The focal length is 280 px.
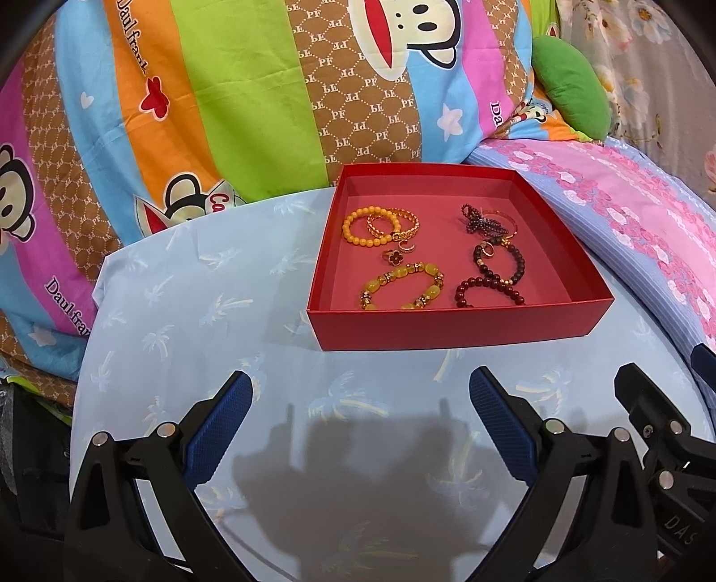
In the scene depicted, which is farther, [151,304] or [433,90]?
[433,90]

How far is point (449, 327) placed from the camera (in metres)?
0.176

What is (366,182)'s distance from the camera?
0.347 metres

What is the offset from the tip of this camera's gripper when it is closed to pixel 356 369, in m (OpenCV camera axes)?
(-0.001, 0.023, 0.065)

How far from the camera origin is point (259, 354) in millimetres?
210

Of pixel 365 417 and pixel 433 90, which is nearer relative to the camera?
pixel 365 417

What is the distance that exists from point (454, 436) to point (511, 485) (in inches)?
2.16

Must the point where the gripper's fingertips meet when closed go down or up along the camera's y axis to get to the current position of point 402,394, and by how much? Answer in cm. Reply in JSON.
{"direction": "down", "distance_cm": 3.6}

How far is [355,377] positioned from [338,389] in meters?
0.016

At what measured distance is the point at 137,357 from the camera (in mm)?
212

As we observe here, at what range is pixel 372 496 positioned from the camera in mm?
133

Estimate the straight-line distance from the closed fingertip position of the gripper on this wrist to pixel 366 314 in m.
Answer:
0.044

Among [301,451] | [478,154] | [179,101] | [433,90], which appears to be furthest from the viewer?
[478,154]

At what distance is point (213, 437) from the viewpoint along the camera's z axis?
0.214 ft

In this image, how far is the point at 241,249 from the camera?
0.309 metres

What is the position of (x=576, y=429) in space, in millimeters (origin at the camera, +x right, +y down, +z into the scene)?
(159, 101, 135)

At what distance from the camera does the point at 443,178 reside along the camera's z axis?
33.4cm

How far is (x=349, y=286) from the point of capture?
0.250m

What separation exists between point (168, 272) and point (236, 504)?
0.955 feet

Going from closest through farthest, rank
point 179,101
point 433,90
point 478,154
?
point 179,101 < point 433,90 < point 478,154

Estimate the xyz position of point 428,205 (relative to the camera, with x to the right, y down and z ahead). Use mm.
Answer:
(91, -111, 336)

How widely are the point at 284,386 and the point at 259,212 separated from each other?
0.781ft

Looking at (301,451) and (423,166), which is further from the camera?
(423,166)

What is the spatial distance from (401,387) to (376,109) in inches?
12.93

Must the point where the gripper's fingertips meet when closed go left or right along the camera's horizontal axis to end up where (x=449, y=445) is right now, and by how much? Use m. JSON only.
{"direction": "right", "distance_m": 0.058}

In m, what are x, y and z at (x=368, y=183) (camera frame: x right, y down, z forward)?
(0.014, -0.143, 0.348)

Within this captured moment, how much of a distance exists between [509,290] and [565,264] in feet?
0.256
